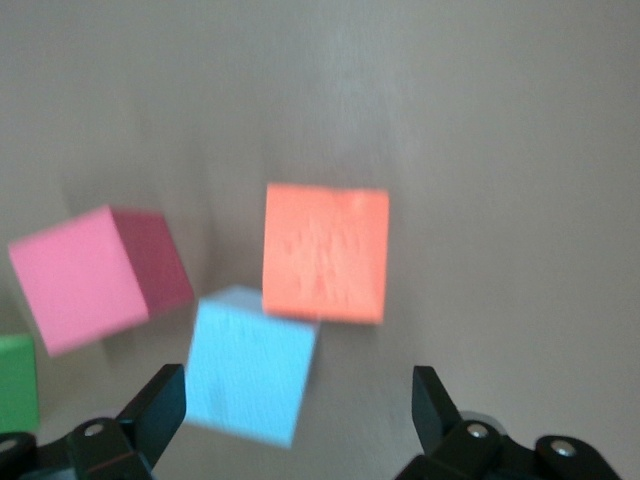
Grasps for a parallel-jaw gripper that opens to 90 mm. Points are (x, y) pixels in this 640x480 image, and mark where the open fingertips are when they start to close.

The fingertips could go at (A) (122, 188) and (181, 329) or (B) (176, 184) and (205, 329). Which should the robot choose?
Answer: A

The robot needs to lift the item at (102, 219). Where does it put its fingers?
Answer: [[95, 204], [130, 345]]

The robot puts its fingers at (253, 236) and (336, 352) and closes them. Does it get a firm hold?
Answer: Yes

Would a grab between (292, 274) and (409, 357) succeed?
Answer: No

